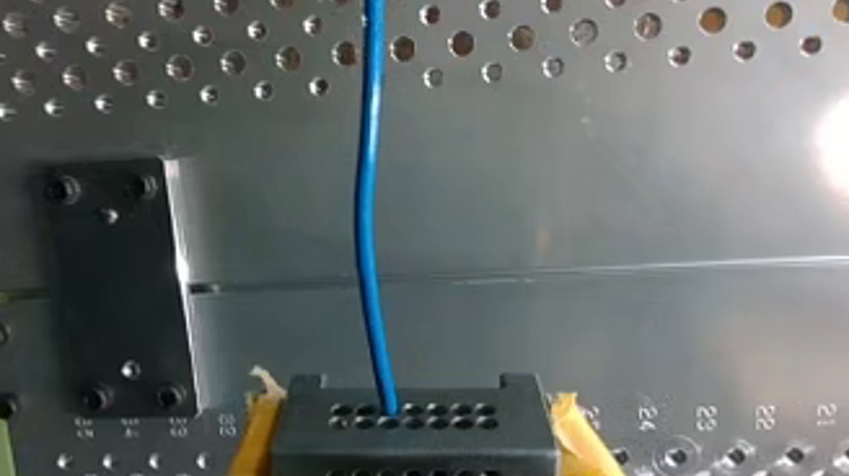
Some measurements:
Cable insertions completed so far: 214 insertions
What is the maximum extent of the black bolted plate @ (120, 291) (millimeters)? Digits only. 98
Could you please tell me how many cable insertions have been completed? 214 insertions
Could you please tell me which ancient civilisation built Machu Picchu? The Inca
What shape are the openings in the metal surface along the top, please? Round
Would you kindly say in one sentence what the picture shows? The picture shows a blue cable reaching a dark block with holes in it, in front of a grey metal surface.
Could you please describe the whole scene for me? A blue cable runs down from the top of the view into a dark block with rows of round holes, which has yellowish-orange pieces on either side. Behind it is a grey metal surface with many holes along the top and a black bolted plate on the left. Numbers are marked along the lower right, and a bright glare shows at the right edge.
